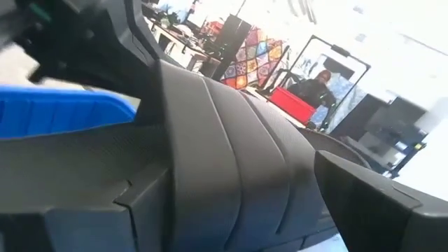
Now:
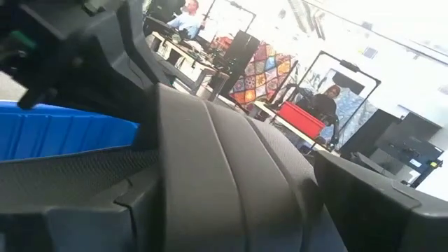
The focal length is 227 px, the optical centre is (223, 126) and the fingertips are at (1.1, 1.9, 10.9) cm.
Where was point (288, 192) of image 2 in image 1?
[284, 169]
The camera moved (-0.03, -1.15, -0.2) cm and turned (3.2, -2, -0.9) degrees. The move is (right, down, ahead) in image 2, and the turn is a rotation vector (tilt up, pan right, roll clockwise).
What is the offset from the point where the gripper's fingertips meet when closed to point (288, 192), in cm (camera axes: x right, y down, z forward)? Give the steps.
Same point in image 1: (284, 169)
Lens distortion: small
Corrected for the turn = (284, 169) rotated by (-3.2, 2, 0.9) degrees = (293, 184)
Shift in y = 184 - 192 = -8 px, too small to triangulate
Estimated depth: about 9.5 cm
Right of the camera = (x - centre x) * depth / focal length = (288 - 223) * 9.5 / 227 = 2.7 cm
Down from the camera = (y - centre y) * depth / focal length = (192 - 126) * 9.5 / 227 = 2.8 cm
Offset = (right, down, depth) - fingertips = (2.7, 2.8, 9.5) - (1.1, 1.9, 10.9) = (1.6, 0.9, -1.4) cm
Would closing now pinch that exact spot? yes
